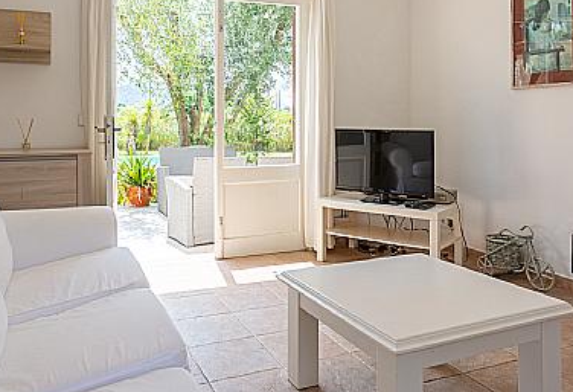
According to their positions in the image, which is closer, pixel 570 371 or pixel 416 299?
pixel 416 299

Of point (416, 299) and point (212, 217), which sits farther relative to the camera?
point (212, 217)

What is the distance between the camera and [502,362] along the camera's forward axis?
9.05ft

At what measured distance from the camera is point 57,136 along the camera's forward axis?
3.97 meters

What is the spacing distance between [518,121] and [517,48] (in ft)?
1.68

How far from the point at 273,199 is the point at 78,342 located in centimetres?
321

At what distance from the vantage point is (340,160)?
4684mm

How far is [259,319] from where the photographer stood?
331 centimetres

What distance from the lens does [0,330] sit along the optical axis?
159 centimetres

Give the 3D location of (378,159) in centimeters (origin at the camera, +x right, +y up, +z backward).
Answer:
(70, 29, -451)

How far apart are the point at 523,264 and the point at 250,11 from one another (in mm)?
2748

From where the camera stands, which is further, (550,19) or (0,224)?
(550,19)

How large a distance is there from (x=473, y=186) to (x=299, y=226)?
1.42 meters

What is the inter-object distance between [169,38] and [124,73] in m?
0.86

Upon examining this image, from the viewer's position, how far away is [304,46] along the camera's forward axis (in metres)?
4.77

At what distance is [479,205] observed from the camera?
14.9ft

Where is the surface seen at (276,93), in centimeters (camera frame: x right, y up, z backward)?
(-8, 85, -476)

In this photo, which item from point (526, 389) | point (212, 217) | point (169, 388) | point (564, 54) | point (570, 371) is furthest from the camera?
point (212, 217)

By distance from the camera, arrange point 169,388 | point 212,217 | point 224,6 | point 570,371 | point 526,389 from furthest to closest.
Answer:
point 212,217 → point 224,6 → point 570,371 → point 526,389 → point 169,388

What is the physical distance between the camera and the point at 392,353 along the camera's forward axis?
185 cm

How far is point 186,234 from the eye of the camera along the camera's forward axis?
5265 mm

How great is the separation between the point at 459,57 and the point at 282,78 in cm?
143

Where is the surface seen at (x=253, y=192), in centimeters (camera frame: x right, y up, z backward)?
(-27, 3, -476)
